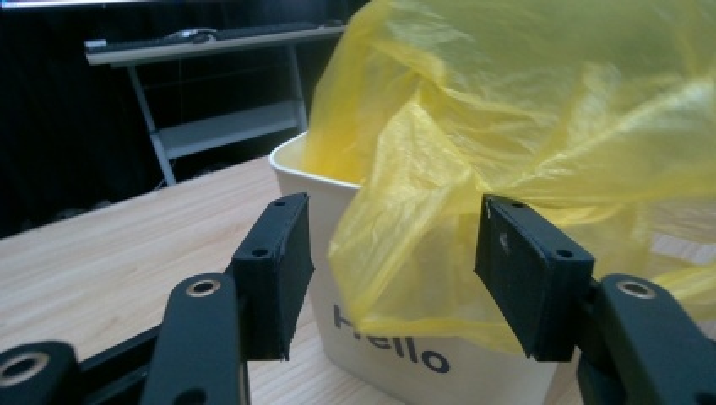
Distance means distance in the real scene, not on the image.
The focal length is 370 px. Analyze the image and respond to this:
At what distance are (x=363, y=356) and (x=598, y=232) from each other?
6.26 inches

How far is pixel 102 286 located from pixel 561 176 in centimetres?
38.2

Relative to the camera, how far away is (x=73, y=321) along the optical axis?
296 millimetres

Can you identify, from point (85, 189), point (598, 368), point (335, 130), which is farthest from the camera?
point (85, 189)

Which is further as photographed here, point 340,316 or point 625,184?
point 340,316

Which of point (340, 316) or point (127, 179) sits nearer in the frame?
point (340, 316)

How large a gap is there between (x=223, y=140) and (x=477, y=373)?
1.89m

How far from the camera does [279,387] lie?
23.3 cm

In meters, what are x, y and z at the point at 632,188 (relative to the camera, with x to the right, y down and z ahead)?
(0.088, -0.005, 0.117)

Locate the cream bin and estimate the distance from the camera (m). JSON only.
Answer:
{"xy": [397, 355], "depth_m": 0.198}

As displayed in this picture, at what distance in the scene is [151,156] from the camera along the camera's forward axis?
1797 millimetres

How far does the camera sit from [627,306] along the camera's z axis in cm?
6.2

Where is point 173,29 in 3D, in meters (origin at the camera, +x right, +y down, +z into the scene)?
(-0.896, -0.841, 1.754)

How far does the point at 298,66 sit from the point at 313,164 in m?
1.99

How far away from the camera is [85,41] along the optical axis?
5.023 ft

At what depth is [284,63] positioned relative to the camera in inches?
76.88

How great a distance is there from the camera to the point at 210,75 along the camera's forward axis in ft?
6.05

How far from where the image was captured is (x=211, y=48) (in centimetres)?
136.4
